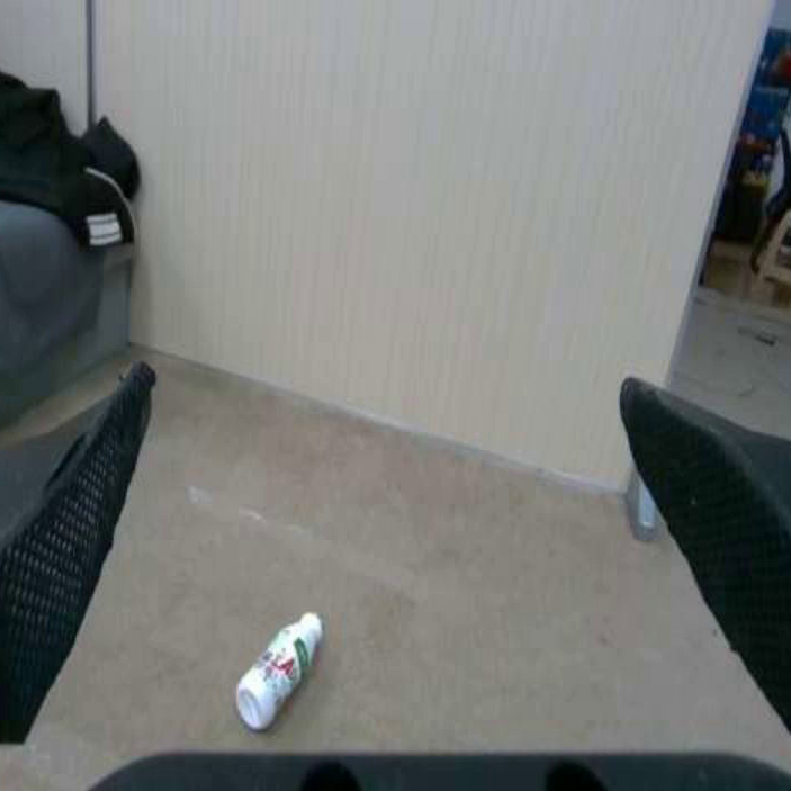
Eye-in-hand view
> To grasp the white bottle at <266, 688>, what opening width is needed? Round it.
2 inches
